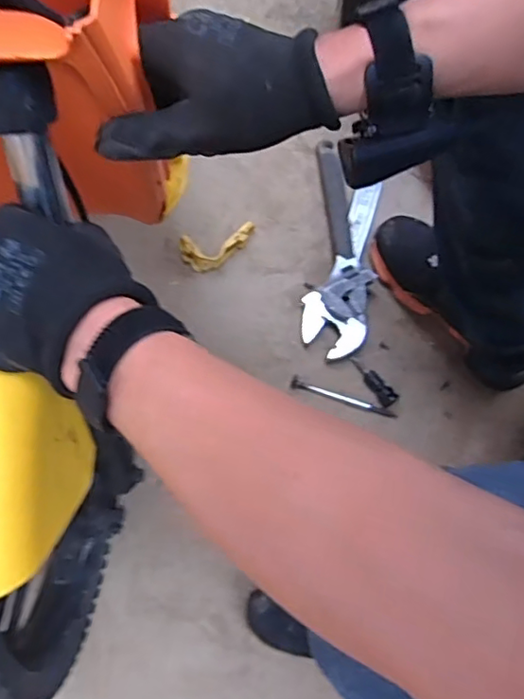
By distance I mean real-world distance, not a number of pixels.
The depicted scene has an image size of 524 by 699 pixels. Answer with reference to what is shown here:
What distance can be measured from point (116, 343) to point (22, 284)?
71 millimetres

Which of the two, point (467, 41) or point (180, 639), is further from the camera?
point (180, 639)

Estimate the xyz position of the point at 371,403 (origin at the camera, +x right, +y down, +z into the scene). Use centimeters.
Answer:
(14.1, 6.9, 75.1)

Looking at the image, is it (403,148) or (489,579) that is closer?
(489,579)

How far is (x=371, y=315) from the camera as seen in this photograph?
0.80m

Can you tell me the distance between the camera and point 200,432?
9.24 inches

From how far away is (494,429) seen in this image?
0.74 meters

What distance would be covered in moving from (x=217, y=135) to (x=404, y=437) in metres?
0.52

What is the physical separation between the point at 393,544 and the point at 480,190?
1.261ft

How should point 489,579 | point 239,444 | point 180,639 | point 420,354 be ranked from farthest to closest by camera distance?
point 420,354, point 180,639, point 239,444, point 489,579

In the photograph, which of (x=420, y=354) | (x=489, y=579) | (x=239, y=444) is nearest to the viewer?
(x=489, y=579)

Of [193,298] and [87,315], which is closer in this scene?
[87,315]

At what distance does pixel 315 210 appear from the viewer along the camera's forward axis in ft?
2.74

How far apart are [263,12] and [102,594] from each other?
0.93 m

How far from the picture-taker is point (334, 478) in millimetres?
201

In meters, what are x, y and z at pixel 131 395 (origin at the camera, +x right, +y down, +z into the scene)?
(-0.059, 0.021, 0.264)

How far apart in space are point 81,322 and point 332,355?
19.65 inches

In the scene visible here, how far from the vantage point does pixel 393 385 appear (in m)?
0.76

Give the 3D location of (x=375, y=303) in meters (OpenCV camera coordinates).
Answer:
(0.157, -0.063, 0.801)

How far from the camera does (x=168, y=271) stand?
81.6cm

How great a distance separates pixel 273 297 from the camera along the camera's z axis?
0.79 meters

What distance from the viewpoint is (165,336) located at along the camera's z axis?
0.905 ft

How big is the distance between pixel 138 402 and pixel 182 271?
0.57m
